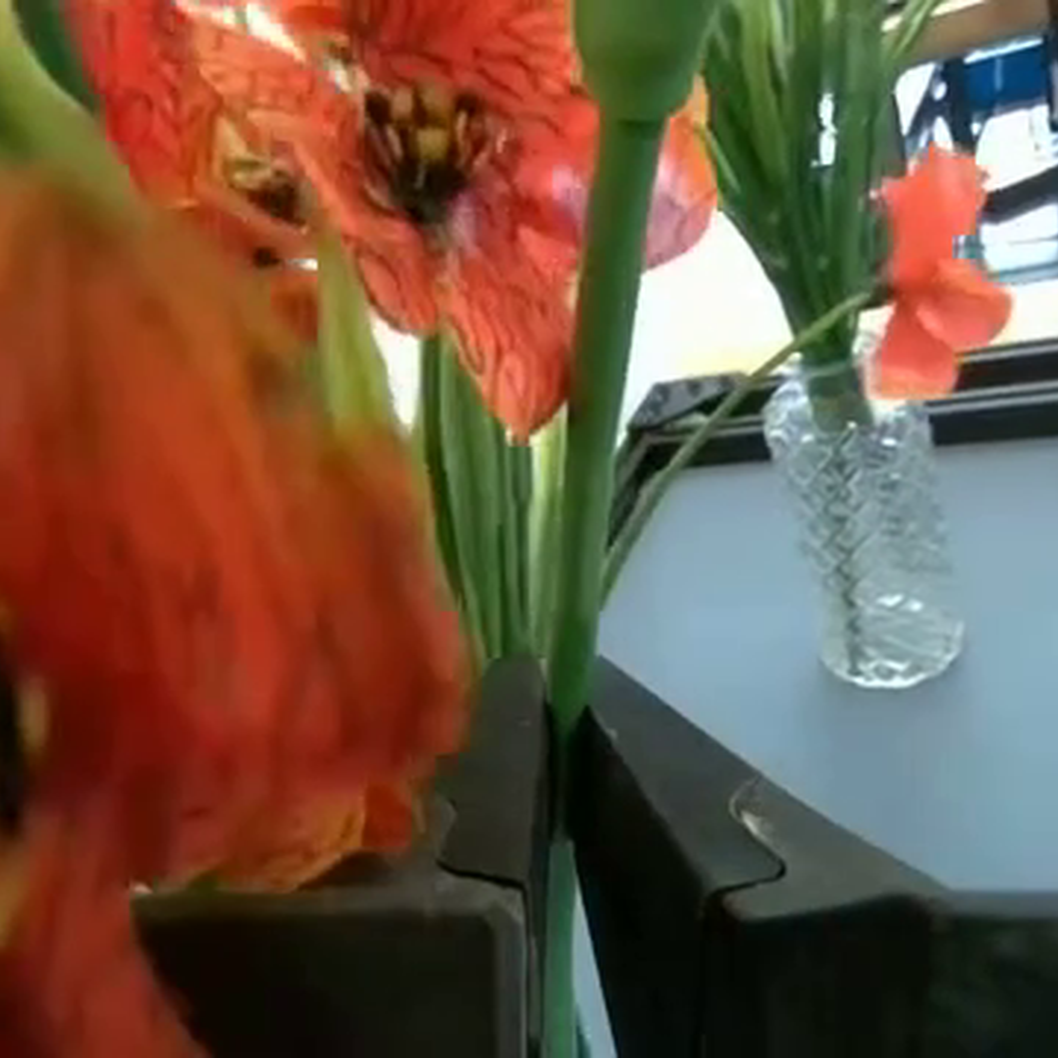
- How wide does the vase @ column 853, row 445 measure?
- 4.9 cm
